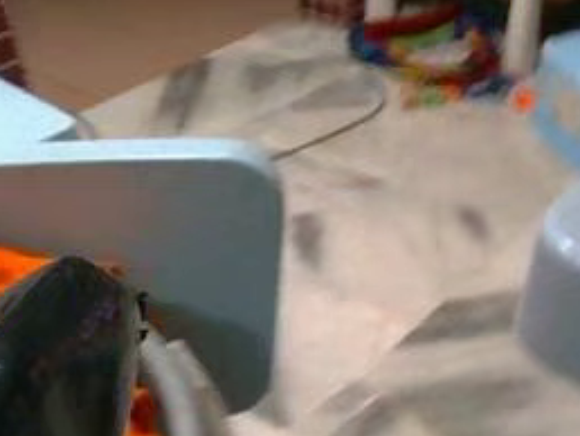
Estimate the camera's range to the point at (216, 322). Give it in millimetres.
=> 571mm.
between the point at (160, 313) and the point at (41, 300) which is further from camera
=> The point at (160, 313).
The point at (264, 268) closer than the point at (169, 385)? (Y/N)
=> N.
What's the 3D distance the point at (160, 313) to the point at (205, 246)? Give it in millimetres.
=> 55mm.
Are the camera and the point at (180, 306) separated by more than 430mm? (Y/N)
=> Y.
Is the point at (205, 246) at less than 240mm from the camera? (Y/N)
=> N.
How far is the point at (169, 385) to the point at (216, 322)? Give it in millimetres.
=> 125mm.
